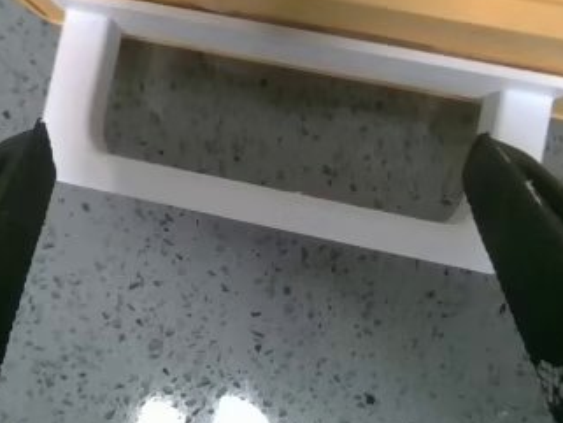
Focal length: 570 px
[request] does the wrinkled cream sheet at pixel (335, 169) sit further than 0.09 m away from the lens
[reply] I can't see the wrinkled cream sheet here.
[request] Work out how far the spot at pixel (432, 408) is from the camera's viewpoint. (in m)
[reply] 0.211 m
[request] At which pixel can you see the handle, and how far away, in m?
[reply] (272, 199), 0.169 m
